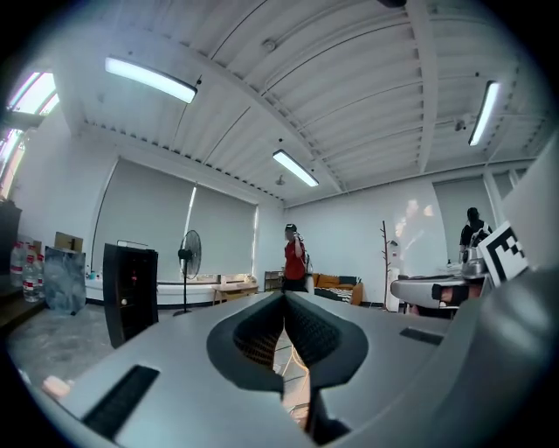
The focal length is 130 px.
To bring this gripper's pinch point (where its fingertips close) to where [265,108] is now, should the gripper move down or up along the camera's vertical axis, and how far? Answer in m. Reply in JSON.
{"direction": "up", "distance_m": 1.428}

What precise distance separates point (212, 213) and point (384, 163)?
3895 mm

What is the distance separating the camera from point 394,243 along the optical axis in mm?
2168

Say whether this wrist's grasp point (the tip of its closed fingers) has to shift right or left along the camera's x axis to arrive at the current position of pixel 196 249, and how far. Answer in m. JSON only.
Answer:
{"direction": "left", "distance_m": 1.408}

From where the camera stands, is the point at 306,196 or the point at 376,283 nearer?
the point at 376,283

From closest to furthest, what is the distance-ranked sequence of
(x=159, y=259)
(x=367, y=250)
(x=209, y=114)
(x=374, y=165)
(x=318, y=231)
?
(x=209, y=114), (x=159, y=259), (x=374, y=165), (x=367, y=250), (x=318, y=231)

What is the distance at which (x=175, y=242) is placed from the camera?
2237 mm

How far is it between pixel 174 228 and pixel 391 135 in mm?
4243

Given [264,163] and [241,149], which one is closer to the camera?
[241,149]

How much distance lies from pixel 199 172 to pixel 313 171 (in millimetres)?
2480

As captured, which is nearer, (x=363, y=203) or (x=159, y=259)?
(x=159, y=259)

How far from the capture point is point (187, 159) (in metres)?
2.270

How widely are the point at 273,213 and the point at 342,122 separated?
3070 mm

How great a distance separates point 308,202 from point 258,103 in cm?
307.9

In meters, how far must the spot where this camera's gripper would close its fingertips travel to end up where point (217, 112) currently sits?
2.278

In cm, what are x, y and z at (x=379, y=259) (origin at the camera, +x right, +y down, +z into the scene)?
(209.2, 70.0, 239.1)

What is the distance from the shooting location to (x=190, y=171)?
2.431m

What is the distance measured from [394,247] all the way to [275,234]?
3.090m

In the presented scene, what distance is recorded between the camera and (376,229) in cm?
256.2

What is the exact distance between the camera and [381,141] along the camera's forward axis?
65.05 inches

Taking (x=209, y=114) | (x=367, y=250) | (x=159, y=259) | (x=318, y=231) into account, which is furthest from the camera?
(x=318, y=231)

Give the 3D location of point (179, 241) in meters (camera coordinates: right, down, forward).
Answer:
(-2.050, 0.295, 2.292)

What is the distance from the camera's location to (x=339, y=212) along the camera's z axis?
325.0 cm

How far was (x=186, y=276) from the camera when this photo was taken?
1.810 metres

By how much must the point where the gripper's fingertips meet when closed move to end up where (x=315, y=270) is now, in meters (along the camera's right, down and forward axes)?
(0.919, 1.127, 3.255)

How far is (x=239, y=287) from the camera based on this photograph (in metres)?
2.523

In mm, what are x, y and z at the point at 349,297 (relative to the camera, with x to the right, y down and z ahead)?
(1257, 1289, 2094)
